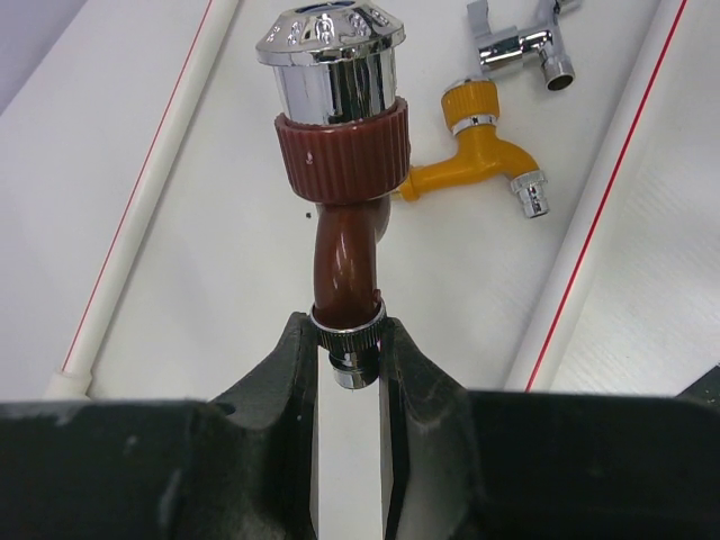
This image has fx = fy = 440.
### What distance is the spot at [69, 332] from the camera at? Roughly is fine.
0.46 m, roughly.

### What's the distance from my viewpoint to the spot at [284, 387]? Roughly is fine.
Close to 0.08 m.

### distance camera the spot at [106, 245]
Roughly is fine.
Roughly 0.46 m.

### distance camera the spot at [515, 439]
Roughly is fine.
0.03 m or so.

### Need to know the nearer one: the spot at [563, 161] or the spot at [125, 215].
The nearer one is the spot at [563, 161].

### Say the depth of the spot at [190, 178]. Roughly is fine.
Close to 0.42 m.

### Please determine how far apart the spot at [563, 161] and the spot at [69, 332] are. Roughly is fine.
Looks like 0.49 m.

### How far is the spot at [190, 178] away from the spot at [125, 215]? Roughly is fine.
Looks like 0.07 m.

